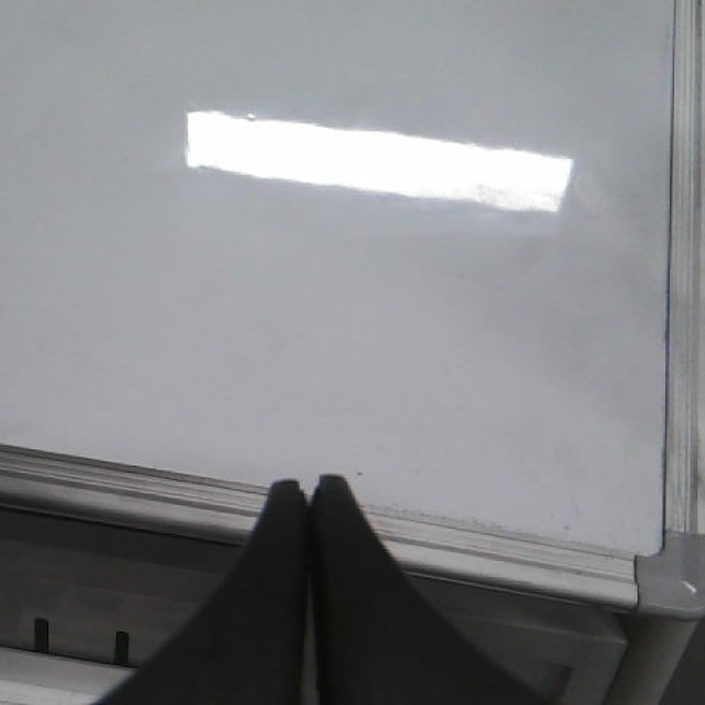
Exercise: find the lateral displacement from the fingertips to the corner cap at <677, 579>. 13.5 cm right
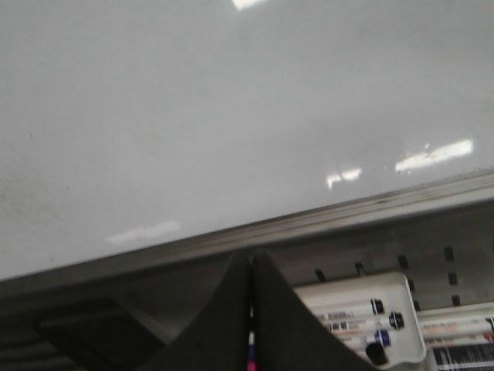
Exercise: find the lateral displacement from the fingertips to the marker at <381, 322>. 12.5 cm right
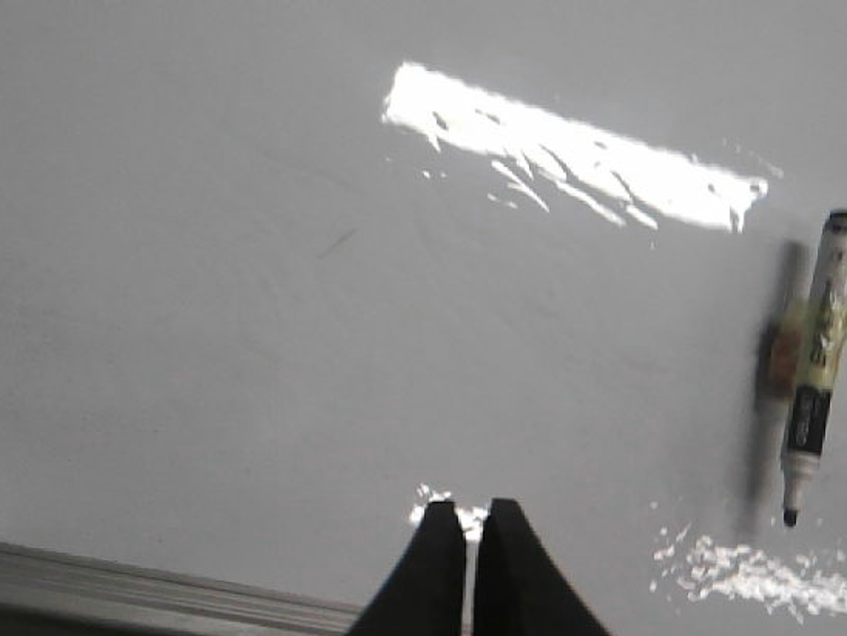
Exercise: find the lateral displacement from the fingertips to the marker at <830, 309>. 14.3 cm right
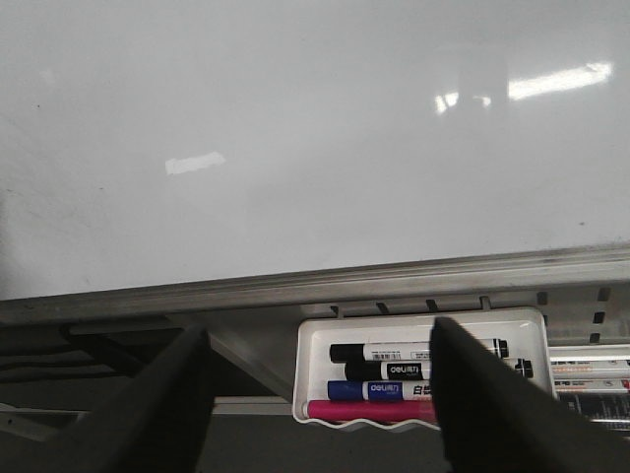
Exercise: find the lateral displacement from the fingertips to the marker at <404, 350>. 7.4 cm right
